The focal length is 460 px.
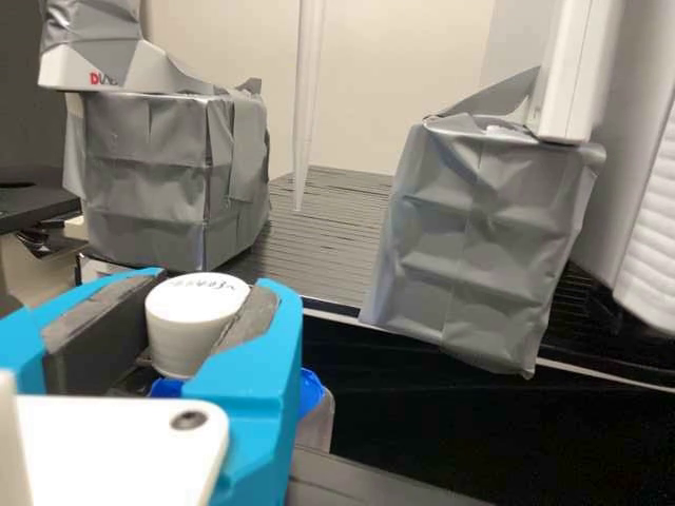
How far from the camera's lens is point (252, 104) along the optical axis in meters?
0.335

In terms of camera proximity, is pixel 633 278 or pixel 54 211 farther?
pixel 54 211

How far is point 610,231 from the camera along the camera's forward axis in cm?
23.5

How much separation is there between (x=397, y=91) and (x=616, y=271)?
60.1 cm

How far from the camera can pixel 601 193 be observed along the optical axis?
0.247 metres

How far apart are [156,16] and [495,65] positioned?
27.51 inches

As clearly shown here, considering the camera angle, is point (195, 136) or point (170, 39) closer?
point (195, 136)

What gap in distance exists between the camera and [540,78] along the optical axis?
0.229 metres

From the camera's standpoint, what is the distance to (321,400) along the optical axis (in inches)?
9.14

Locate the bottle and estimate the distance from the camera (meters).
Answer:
[314, 414], 0.226 meters

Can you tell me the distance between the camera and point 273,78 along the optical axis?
818 millimetres

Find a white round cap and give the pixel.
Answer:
(197, 298)

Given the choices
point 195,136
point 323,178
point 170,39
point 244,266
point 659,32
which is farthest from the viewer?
point 170,39

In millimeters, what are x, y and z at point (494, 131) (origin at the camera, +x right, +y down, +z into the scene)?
(71, -55, 208)

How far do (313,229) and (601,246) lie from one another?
25.6cm

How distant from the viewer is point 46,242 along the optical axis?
1.175ft

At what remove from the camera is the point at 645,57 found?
0.725 ft

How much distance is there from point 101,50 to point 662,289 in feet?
1.054

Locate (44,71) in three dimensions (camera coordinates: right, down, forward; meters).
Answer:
(-0.165, -0.104, 0.263)
